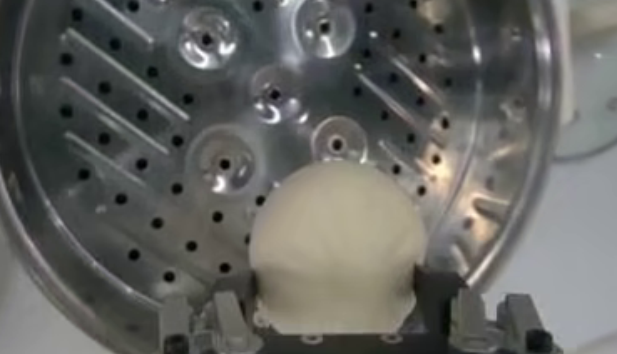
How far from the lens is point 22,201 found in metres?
0.256

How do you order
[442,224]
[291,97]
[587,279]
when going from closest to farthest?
[291,97]
[442,224]
[587,279]

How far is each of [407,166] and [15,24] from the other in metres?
0.241

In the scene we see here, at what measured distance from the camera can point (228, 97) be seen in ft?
1.059

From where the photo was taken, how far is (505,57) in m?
0.339

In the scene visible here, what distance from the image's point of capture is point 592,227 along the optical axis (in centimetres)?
60.2

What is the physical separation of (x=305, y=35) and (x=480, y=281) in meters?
0.176

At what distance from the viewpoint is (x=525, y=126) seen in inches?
12.79

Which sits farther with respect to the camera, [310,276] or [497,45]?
[497,45]

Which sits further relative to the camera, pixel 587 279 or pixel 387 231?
pixel 587 279

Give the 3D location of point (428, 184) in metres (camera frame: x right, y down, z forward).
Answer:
(0.081, 0.005, 0.373)

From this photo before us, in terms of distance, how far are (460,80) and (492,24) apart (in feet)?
0.144

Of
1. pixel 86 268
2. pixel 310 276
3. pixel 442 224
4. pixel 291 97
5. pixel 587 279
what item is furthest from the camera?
pixel 587 279

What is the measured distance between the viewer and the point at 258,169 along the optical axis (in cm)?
33.3

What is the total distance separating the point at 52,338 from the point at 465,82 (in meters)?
0.381

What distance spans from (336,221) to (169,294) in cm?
14.4

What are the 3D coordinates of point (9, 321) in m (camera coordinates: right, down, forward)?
(-0.238, 0.115, 0.443)

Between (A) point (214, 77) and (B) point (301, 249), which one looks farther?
(A) point (214, 77)

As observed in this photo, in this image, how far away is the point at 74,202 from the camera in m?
0.306

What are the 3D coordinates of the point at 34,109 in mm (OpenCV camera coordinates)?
(-145, -36, 291)

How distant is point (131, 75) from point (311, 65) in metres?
0.106

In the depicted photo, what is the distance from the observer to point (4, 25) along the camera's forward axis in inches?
9.61

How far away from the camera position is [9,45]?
0.264m
